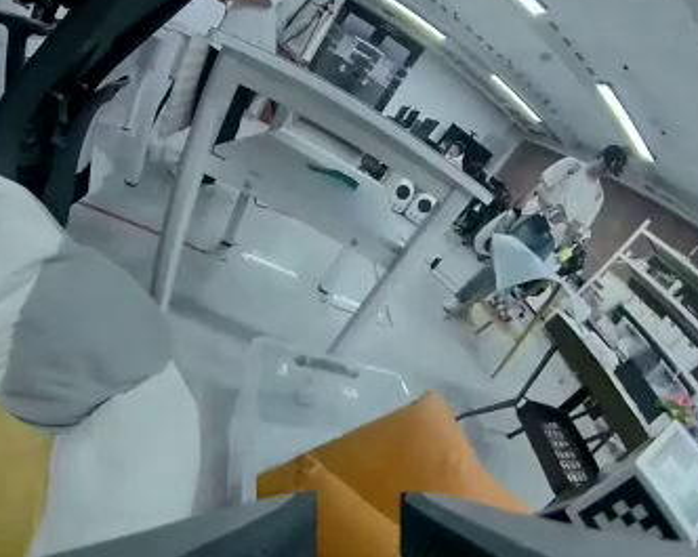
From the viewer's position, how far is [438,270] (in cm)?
296.6

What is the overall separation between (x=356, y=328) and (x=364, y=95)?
6003 millimetres

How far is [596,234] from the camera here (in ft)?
13.49

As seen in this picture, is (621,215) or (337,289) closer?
(337,289)

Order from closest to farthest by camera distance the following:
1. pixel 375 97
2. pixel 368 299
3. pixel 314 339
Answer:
pixel 368 299 → pixel 314 339 → pixel 375 97

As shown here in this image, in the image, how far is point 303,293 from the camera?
147.4 cm

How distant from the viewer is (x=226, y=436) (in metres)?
0.74

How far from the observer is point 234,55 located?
1.658ft

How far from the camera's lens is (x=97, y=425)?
0.40 m

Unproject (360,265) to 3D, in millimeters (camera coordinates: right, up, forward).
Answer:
(74, 84, 2088)

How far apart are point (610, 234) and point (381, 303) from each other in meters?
4.94

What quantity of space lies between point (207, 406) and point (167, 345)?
341 mm

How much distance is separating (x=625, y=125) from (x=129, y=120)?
4.66m

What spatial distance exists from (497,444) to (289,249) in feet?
4.89

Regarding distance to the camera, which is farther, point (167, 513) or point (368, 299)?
point (368, 299)

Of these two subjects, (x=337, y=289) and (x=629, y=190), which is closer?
(x=337, y=289)

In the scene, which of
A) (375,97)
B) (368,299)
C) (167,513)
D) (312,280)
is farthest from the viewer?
(375,97)

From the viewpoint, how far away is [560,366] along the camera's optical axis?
2.81 meters

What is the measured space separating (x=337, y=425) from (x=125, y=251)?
1.01 meters

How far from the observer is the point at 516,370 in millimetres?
2124

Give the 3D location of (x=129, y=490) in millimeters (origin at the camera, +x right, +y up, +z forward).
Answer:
(-332, -299, 350)

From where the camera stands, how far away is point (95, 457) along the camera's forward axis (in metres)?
0.35

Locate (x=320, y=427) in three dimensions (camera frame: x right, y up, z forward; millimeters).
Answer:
(-91, -462, 914)
